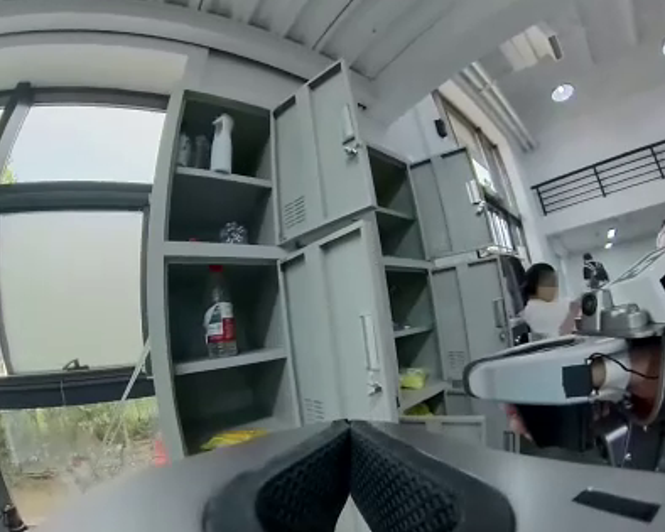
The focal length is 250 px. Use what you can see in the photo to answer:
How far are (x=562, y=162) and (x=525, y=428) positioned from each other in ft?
20.08

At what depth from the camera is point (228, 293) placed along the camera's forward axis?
592 mm

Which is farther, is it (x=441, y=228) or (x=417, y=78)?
(x=417, y=78)

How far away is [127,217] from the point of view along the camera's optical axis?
103.9cm

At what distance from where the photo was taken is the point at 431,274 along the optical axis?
36.68 inches

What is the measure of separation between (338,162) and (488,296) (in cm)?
66.5

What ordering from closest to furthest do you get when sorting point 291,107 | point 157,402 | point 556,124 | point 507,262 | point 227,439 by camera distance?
1. point 157,402
2. point 227,439
3. point 291,107
4. point 507,262
5. point 556,124

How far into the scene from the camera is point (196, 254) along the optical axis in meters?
0.49

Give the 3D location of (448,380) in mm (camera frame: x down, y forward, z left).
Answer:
(419, 825, -430)

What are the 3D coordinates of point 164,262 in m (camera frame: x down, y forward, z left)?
(-0.014, 0.457, 0.330)

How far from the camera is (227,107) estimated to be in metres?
0.64

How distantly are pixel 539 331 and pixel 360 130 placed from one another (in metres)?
1.56

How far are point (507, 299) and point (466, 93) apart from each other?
159.29 inches

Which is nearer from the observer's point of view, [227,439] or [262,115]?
[227,439]

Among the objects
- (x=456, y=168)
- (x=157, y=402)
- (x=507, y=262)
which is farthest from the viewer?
(x=507, y=262)

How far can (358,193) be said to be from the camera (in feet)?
1.56

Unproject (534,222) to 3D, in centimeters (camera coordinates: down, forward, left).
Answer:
(-95.1, 409.0, -381.1)

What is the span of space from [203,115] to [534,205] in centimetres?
572.4

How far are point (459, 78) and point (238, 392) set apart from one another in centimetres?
455.4

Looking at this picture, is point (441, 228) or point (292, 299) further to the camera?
point (441, 228)

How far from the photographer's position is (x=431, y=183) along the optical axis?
38.48 inches

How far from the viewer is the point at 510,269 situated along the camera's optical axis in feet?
6.66

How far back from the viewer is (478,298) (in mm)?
809
